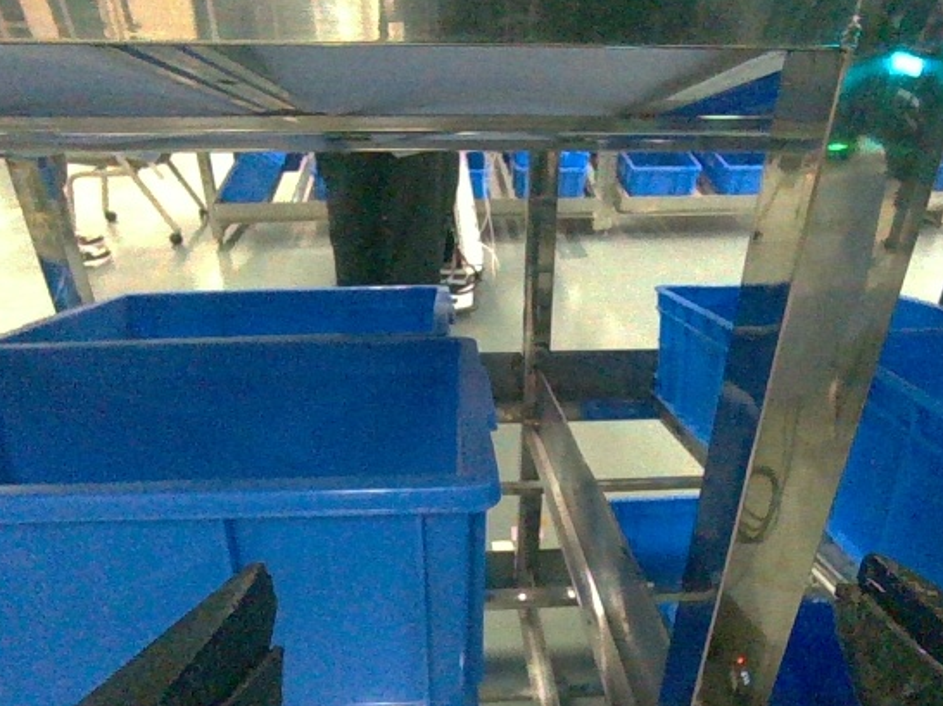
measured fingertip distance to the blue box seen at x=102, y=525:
33.0 centimeters
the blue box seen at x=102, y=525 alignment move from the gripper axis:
left by 21.0 centimeters, then down by 15.7 centimeters
